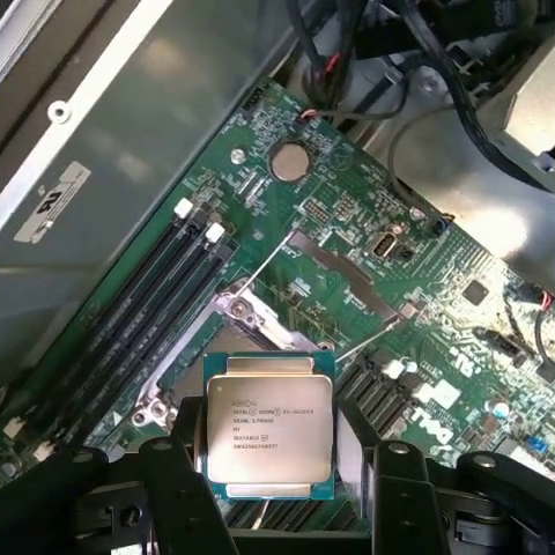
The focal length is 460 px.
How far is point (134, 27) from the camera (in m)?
0.10
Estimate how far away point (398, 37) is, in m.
0.23
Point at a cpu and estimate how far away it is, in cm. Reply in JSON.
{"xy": [268, 422], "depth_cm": 14.1}
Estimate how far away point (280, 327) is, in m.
0.24
